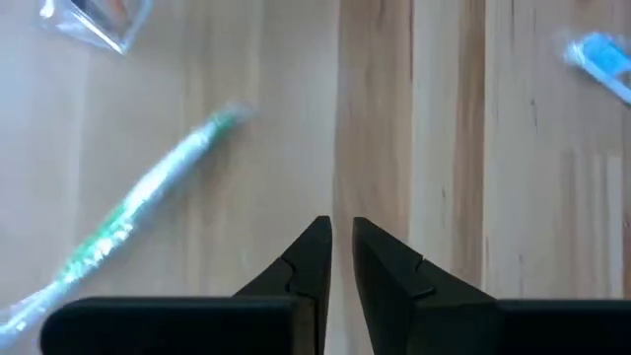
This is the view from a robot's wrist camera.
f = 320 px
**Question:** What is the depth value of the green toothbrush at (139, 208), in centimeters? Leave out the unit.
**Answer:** 16.3

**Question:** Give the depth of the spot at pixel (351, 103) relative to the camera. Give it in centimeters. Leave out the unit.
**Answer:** 18.0

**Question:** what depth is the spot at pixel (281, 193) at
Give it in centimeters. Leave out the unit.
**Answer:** 17.5

